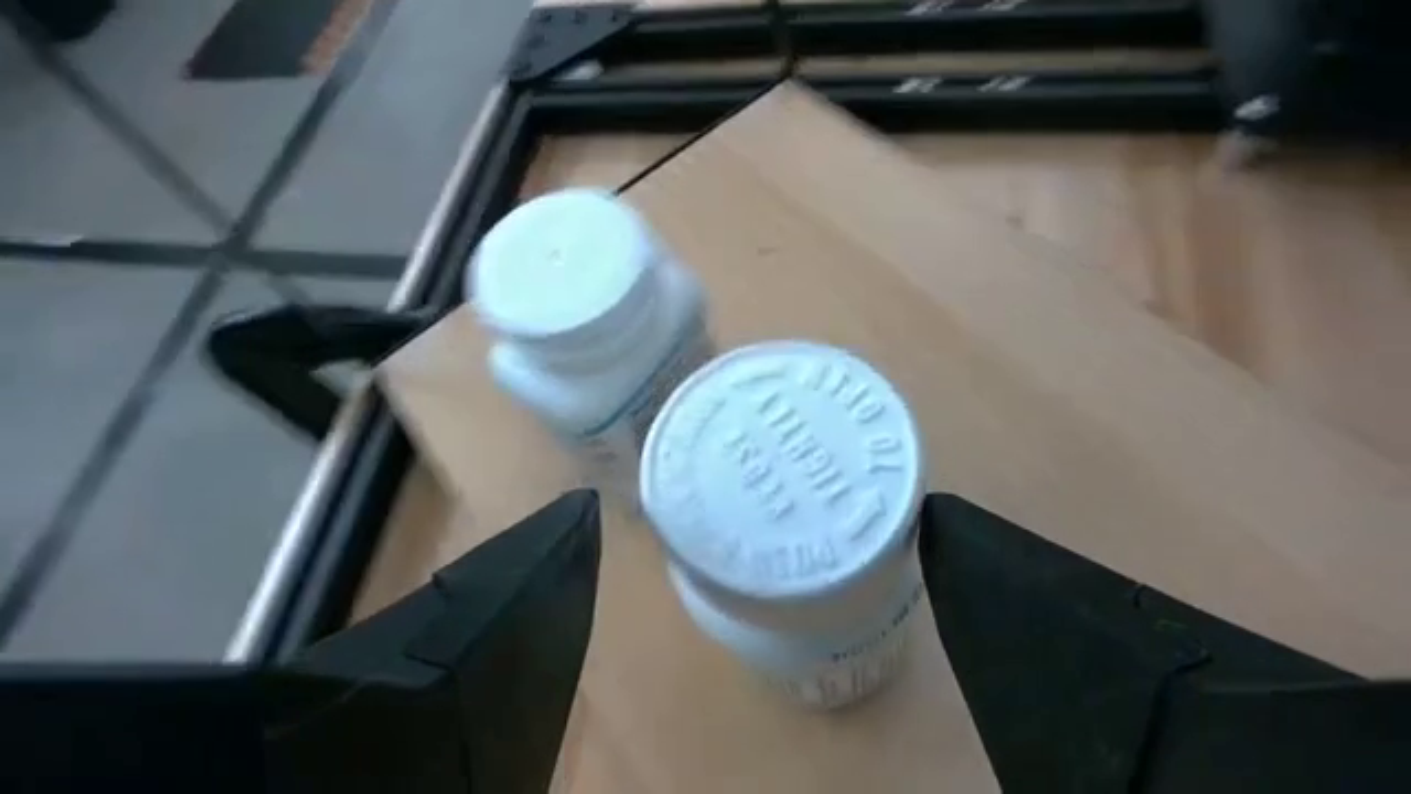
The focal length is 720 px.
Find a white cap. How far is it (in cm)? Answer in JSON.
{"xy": [781, 455], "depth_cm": 10.3}
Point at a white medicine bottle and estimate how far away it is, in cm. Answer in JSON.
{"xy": [585, 296], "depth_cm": 14.3}
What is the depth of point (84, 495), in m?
1.395
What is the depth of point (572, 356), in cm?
14.8
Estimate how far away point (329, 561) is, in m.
0.252
